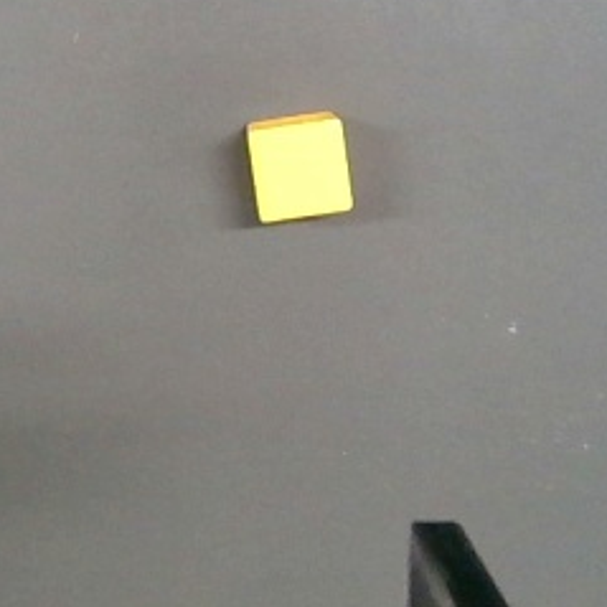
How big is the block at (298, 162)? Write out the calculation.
Physical size ≈ 5.7 cm
Edges: (292, 114), (306, 220)
Apparent size = √((306 - 292)² + (220 - 114)²) = 107 px
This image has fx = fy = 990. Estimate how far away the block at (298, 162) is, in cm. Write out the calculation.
Distance = focal length · physical size / apparent size = 990 · 5.7 / 107 = 52.7 cm
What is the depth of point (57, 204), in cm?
58.6
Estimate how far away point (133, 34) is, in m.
0.567
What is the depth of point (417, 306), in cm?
58.4
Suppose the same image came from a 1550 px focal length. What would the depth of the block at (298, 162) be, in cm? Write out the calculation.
Distance = focal length · physical size / apparent size = 1550 · 5.7 / 107 = 82.6 cm
